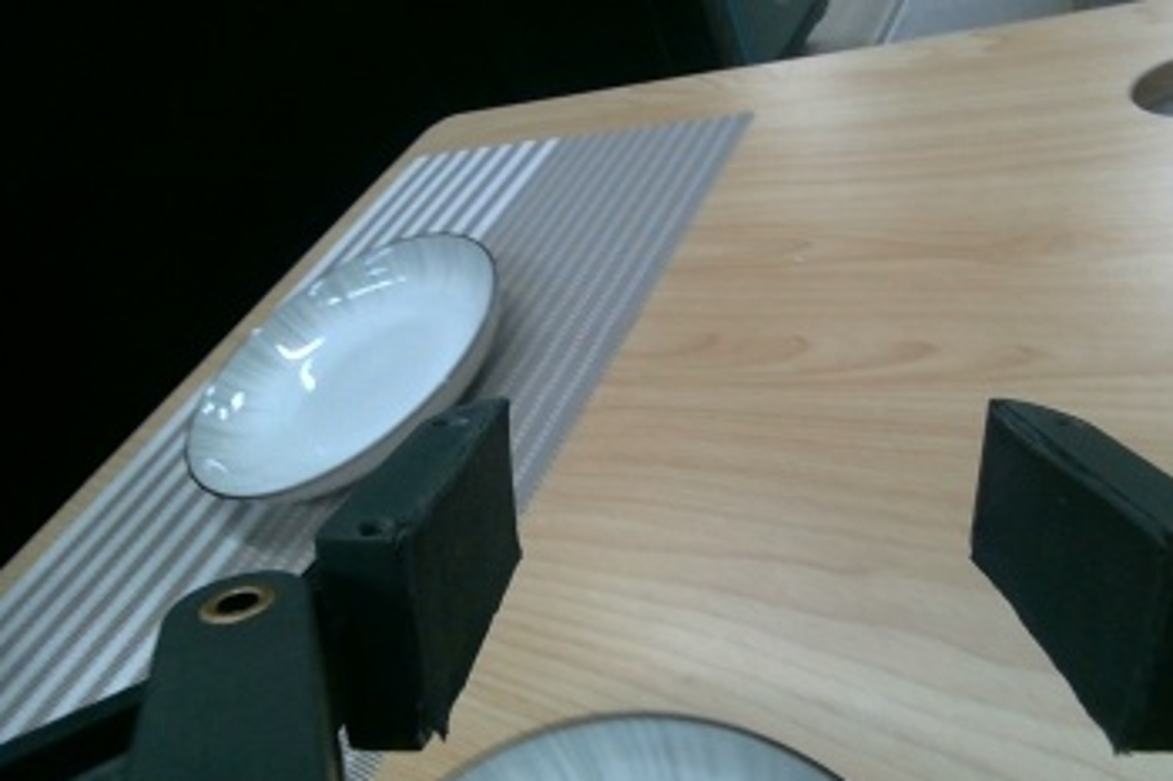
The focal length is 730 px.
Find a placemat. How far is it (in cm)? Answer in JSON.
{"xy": [574, 206], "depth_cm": 44.2}
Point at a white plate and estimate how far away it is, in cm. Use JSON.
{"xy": [360, 360], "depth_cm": 41.4}
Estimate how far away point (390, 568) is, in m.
0.07
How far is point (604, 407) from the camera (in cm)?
31.6
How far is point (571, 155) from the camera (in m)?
0.49
